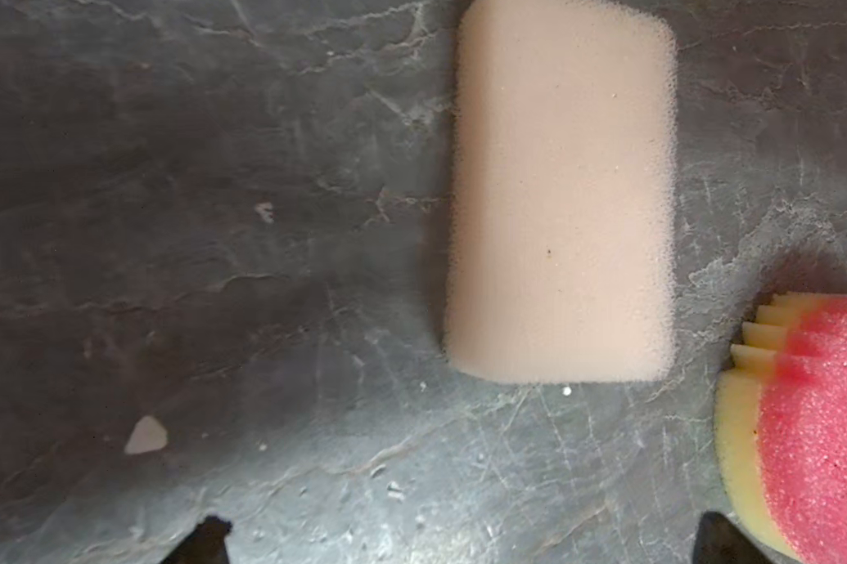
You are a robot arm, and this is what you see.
Q: If a cursor that belongs on the pale sponge seen at [562, 186] sat on the round red smiley sponge seen at [840, 411] instead, which way would it be off, right or left?
A: right
Q: Sweeping left in the camera image, does the gripper travel away from or toward the round red smiley sponge seen at [840, 411]?
A: away from
Q: Turned upside down by a half turn, would the image show the pale sponge seen at [562, 186] in its right half?
A: no
